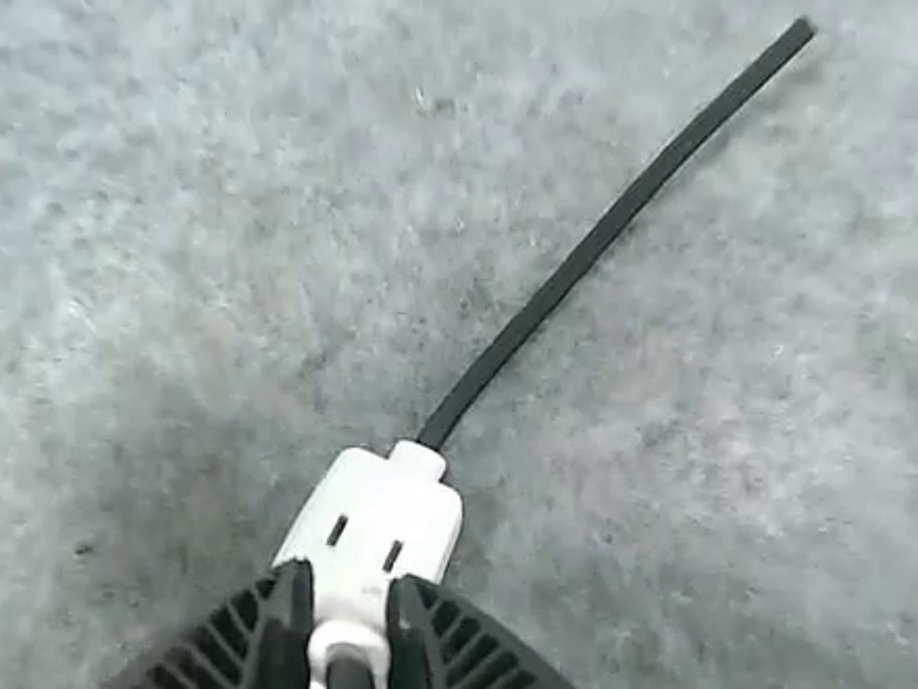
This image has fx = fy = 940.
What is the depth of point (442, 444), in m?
0.20
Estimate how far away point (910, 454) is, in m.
0.19
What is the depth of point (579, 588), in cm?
19.2
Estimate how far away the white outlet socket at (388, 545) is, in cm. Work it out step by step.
Physical size ≈ 3.0 cm
Opposite edges: (313, 493), (438, 580)
Apparent size = √((438 − 313)² + (580 − 493)²) = 152 px
Distance from the camera = focal length × physical size ÷ apparent size = 940 × 3.0 ÷ 152 = 18.6 cm
